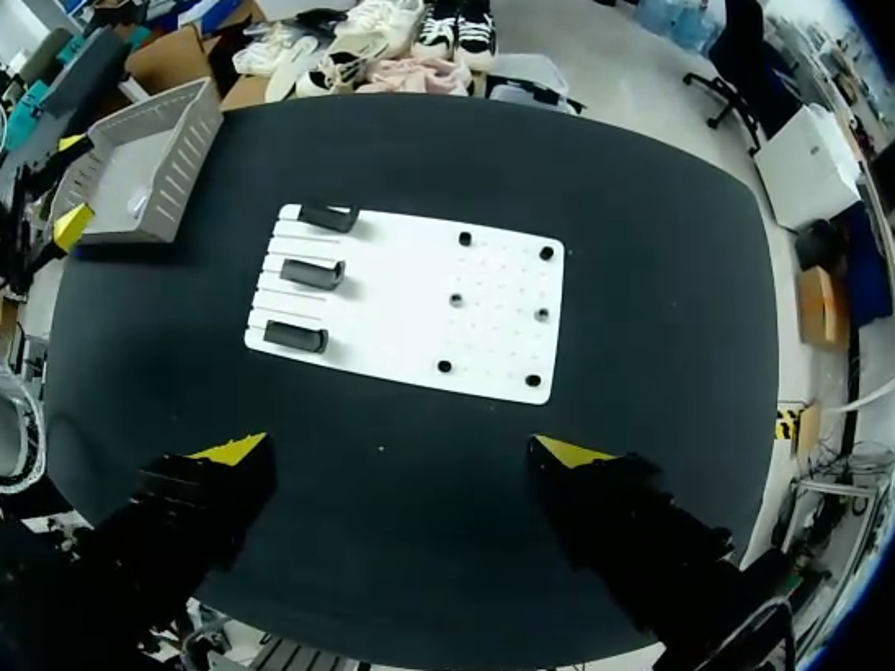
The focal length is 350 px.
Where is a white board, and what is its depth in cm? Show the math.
Position in the image: (392, 324)
Edges: (394, 380), (423, 217)
Span in the image = sqrt((423 - 394)^2 + (380 - 217)^2) = 166 px
Physical span ≈ 15.9 cm
Distance from the camera = focal length * physical span / span in the image = 350 * 15.9 / 166 = 33.5 cm
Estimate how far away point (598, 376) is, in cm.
28.9
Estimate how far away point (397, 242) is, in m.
0.33
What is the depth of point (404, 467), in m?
0.29
